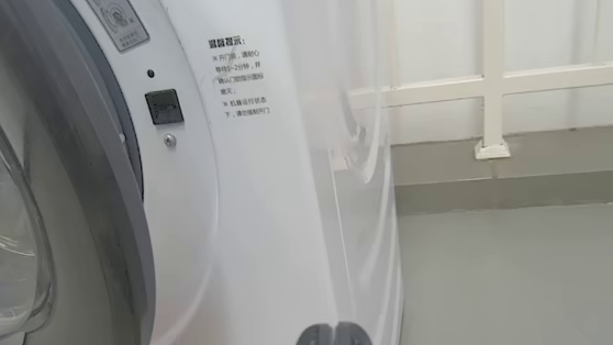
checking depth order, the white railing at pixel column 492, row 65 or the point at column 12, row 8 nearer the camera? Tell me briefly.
I'd say the point at column 12, row 8.
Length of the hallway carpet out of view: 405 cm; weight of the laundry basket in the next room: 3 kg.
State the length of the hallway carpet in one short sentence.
The hallway carpet is 405 cm long.
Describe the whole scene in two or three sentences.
A white front-loading washing machine stands on the left with its round door open. To its right are a plain grey floor and a white railing in front of a pale wall. Two grey rounded tips show at the bottom edge of the view.
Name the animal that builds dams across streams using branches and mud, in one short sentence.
The beaver builds dams from branches and mud.
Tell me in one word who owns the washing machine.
Unknown
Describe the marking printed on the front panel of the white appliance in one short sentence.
It has several lines of dark Chinese text, with a bolder heading on top.
